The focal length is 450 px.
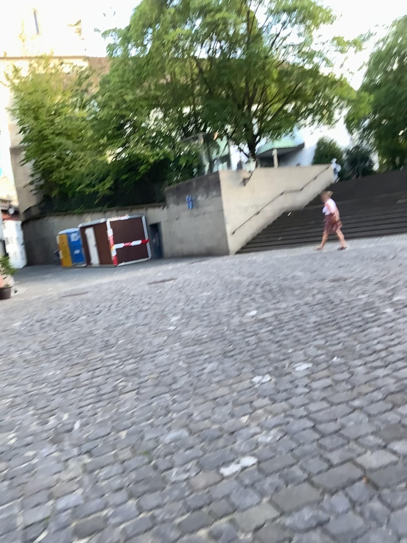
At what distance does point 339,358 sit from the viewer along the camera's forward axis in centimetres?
355

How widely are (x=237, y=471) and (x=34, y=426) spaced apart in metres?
1.68

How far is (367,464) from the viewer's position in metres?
2.12

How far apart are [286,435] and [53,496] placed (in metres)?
1.26

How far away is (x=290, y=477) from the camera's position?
2.12 m

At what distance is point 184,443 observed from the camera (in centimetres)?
262

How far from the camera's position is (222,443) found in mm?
2545

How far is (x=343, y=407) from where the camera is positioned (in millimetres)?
2717

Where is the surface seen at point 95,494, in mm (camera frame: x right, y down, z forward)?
(-533, 1138, 2254)

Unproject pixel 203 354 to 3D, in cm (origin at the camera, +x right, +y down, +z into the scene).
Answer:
(1, 84, 427)

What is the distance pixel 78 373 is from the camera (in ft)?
14.1

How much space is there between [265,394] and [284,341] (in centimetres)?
121

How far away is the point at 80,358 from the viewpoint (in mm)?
4801

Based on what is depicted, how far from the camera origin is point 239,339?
4.57 metres

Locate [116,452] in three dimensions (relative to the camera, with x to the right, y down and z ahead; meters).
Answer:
(-0.50, 1.09, 2.64)

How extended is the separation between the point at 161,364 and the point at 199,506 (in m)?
2.17

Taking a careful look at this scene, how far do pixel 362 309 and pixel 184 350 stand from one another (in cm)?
199
